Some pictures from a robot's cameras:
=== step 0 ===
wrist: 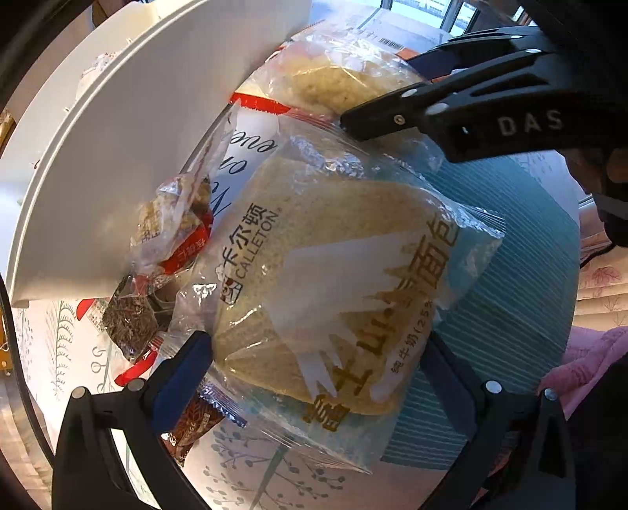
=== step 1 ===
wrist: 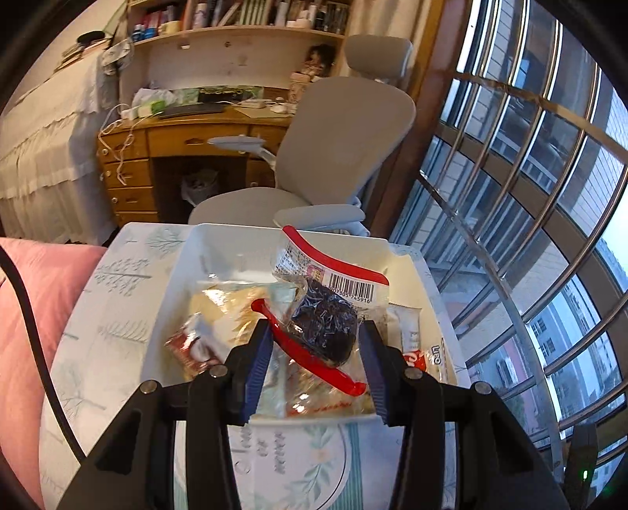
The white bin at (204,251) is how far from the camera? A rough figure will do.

About 332 mm

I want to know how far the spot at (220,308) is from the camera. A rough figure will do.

About 238 mm

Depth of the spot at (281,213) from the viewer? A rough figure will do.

About 460 mm

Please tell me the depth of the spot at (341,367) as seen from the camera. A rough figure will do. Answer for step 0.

About 93 mm

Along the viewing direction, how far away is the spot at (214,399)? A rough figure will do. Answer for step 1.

About 62 mm

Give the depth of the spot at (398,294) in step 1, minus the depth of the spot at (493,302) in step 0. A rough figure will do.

218 mm

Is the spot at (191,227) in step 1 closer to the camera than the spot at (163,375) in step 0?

No

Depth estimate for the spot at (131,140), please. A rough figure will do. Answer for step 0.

About 95 mm

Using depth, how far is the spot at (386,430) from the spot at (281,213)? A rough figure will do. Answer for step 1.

About 407 mm

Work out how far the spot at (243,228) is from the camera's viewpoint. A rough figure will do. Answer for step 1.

About 317 mm

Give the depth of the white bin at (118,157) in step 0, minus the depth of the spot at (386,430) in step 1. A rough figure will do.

-145 mm

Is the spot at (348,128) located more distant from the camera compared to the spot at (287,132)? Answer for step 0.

No

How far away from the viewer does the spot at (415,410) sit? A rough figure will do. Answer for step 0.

About 124 mm

